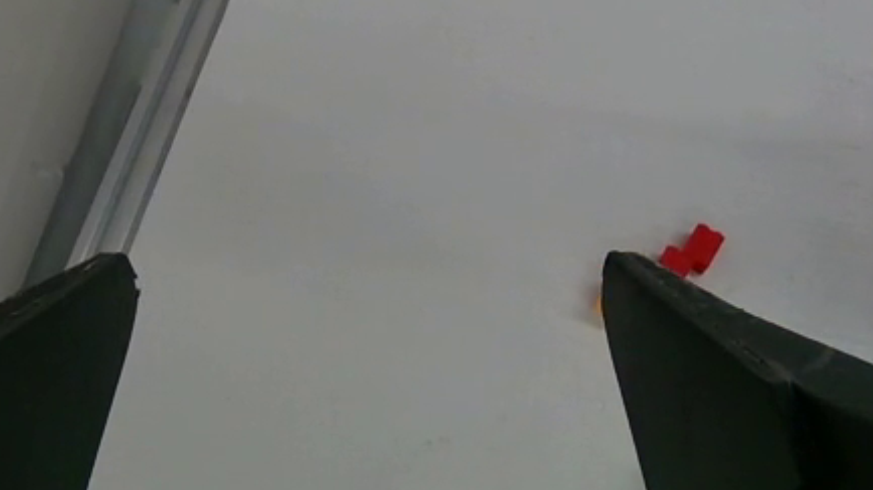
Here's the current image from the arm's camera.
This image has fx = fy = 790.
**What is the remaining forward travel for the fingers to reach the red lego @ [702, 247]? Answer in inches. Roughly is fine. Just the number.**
6

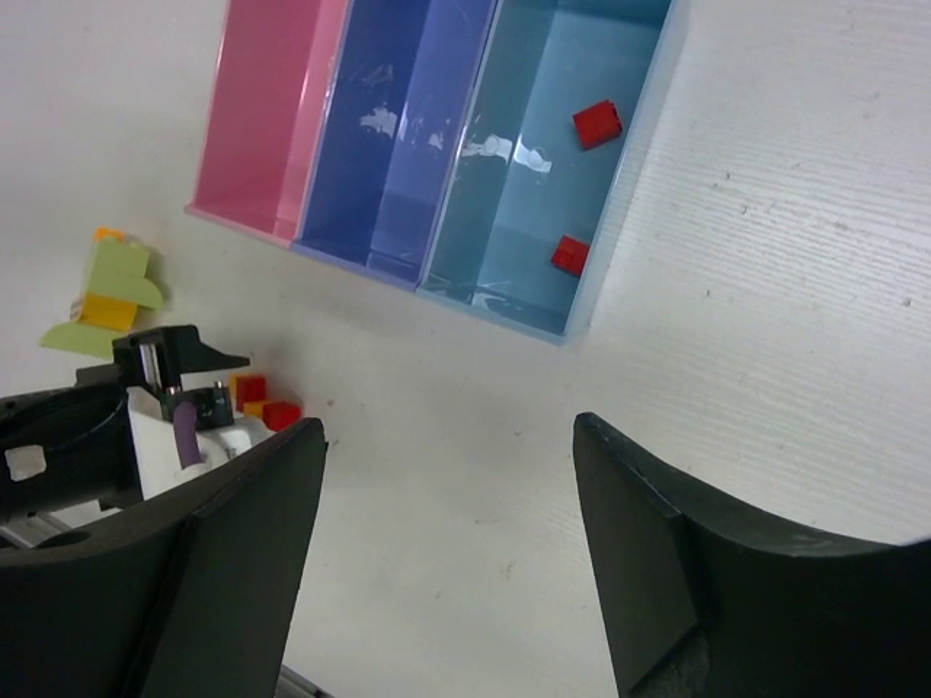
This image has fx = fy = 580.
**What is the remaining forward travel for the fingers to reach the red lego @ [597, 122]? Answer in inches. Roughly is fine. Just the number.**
8

